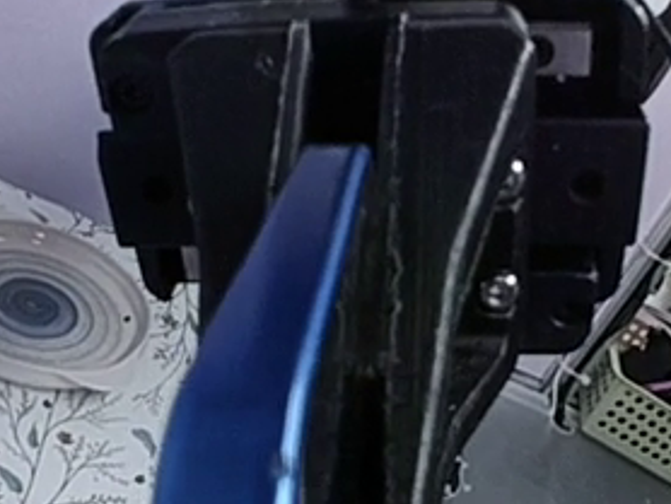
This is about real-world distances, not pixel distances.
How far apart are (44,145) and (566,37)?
2.368 feet

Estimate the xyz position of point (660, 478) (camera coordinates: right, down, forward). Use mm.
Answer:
(360, 248, 839)

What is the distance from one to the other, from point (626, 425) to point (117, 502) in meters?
0.557

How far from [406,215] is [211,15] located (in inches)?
2.24

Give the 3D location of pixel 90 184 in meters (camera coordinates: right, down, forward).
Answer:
(-0.242, -0.068, 0.790)

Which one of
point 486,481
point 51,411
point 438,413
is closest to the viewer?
point 438,413

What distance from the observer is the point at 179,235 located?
0.159m

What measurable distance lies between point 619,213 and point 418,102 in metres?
0.059

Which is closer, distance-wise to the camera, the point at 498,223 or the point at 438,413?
the point at 438,413

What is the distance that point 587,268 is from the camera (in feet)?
0.488

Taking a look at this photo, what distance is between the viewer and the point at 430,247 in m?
0.097

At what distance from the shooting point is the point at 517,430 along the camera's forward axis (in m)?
0.791

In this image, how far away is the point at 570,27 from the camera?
0.136 meters

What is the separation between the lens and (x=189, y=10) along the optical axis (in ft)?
0.456

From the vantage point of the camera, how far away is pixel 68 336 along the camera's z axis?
592 mm

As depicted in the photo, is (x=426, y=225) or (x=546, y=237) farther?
(x=546, y=237)

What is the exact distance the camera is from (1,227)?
2.158ft

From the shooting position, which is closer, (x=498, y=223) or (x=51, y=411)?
(x=498, y=223)

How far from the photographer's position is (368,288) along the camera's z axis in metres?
0.092

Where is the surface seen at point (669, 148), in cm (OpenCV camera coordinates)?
(33.2, -10.5, 77.0)

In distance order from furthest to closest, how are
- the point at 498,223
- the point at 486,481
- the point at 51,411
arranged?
the point at 486,481, the point at 51,411, the point at 498,223

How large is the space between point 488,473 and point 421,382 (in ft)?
2.141

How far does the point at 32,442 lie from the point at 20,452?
0.042 ft
